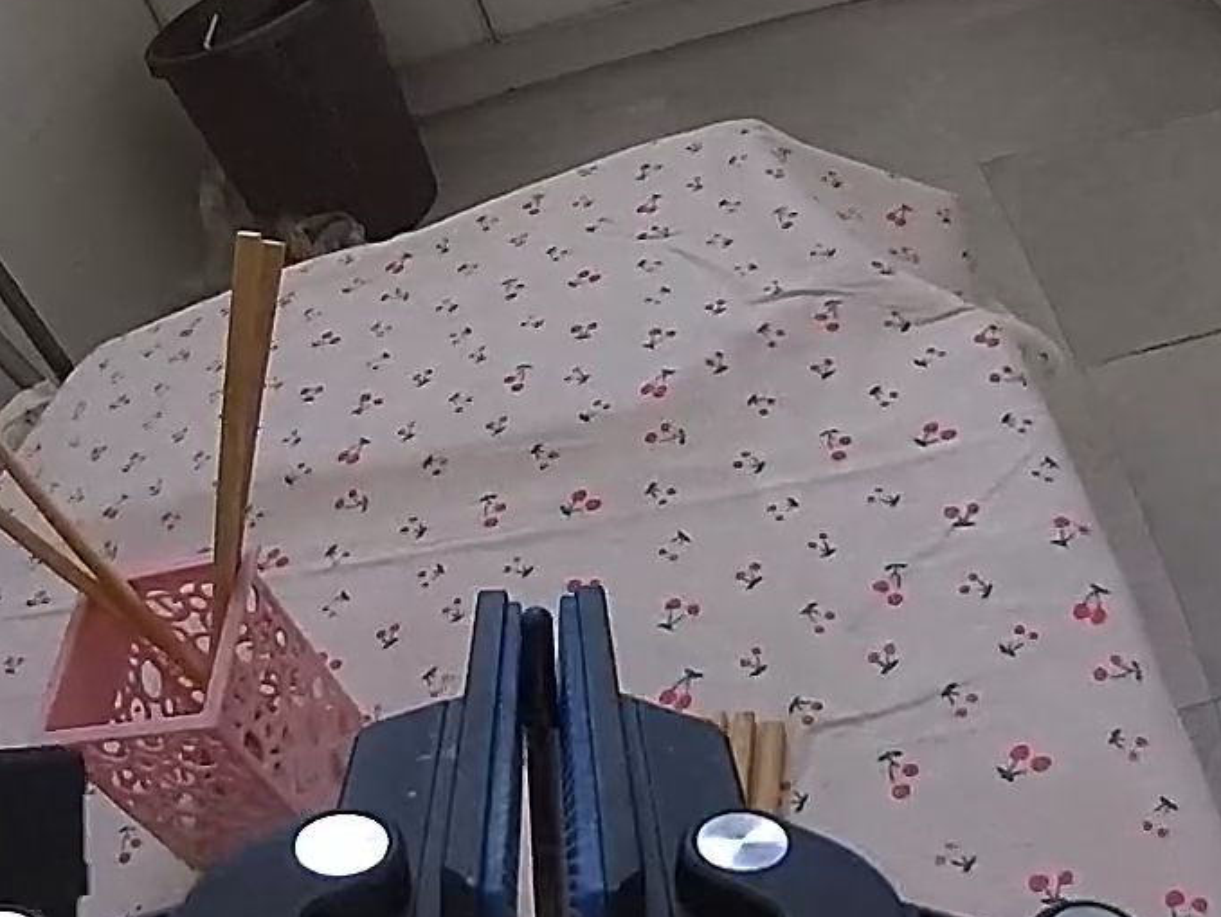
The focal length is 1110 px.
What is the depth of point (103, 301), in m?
1.103
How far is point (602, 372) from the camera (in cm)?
52.2
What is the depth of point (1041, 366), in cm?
49.1
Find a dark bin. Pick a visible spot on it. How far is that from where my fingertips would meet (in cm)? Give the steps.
Where the fingertips would meet: pixel (550, 662), depth ≈ 12.9 cm
Dark bin: pixel (292, 87), depth ≈ 108.0 cm
Forward = object depth − fingertip depth = 108.0 − 12.9 = 95.1 cm
Right of the fingertips ≈ -25.2 cm
Down from the fingertips ≈ -30.8 cm
Distance = √(forward² + right² + down²) = √(95.1² + (-25.2)² + (-30.8)²) = 103.1 cm
